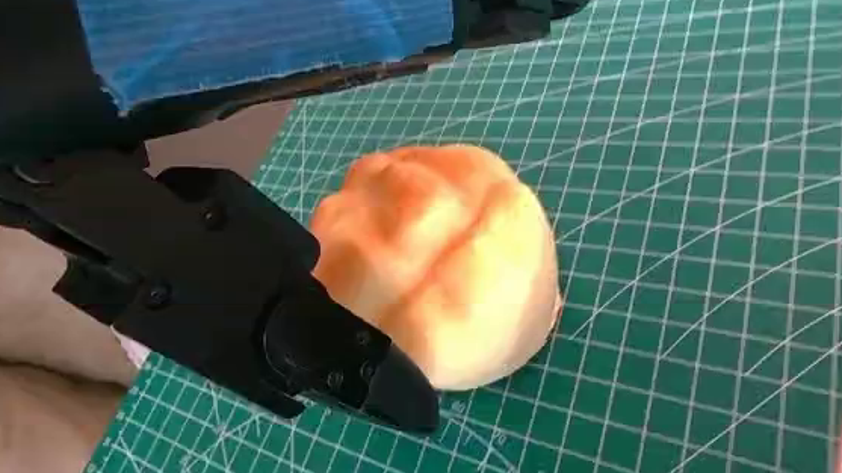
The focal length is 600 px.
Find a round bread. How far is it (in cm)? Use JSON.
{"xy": [451, 257], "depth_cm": 15.0}
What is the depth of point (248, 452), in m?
0.192
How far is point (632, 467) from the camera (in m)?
0.141
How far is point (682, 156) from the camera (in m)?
0.183
